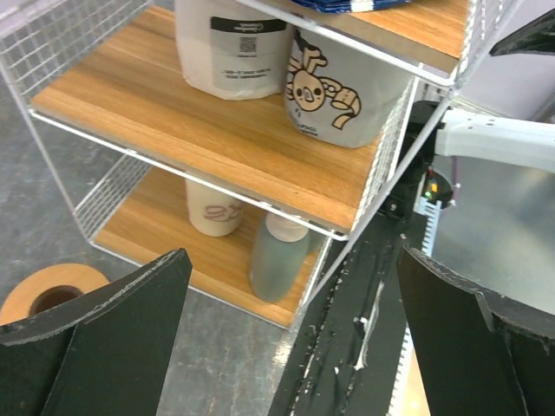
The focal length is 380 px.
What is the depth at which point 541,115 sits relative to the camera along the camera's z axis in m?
0.760

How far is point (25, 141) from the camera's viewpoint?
59.8 centimetres

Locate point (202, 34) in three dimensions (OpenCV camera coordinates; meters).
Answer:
(-0.061, -0.142, 0.308)

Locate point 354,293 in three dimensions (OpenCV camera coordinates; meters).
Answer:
(0.112, 0.125, 0.541)

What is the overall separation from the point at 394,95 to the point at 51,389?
295mm

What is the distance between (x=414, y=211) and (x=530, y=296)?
0.226m

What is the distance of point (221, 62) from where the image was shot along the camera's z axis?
32.1 centimetres

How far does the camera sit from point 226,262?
528 millimetres

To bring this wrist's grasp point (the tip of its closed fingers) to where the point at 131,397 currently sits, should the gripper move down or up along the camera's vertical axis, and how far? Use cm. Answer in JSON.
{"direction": "down", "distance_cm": 3.0}

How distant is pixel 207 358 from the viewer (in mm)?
466

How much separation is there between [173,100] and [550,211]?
0.715 metres

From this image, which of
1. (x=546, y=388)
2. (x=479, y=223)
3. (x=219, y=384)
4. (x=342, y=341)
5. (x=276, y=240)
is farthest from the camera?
(x=479, y=223)

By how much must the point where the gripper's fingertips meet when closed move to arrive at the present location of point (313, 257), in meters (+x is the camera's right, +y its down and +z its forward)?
(0.049, 0.056, 0.413)

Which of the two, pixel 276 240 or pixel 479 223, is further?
pixel 479 223

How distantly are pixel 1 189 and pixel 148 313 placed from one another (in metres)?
0.568

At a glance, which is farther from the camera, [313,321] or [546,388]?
[313,321]

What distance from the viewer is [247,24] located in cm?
29.5

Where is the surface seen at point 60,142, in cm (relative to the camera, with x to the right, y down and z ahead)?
(-34.3, -10.4, 60.6)

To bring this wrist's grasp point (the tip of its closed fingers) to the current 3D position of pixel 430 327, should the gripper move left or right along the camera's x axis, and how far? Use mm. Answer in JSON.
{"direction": "right", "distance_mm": 40}

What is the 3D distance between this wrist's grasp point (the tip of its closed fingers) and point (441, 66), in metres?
0.109

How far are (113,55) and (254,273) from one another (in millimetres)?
284

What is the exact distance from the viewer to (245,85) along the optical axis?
0.342 metres

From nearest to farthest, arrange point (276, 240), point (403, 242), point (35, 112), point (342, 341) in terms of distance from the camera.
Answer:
point (35, 112)
point (276, 240)
point (342, 341)
point (403, 242)

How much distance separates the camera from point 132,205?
556 mm

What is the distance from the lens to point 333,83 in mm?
290

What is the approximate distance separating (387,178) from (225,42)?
174 millimetres
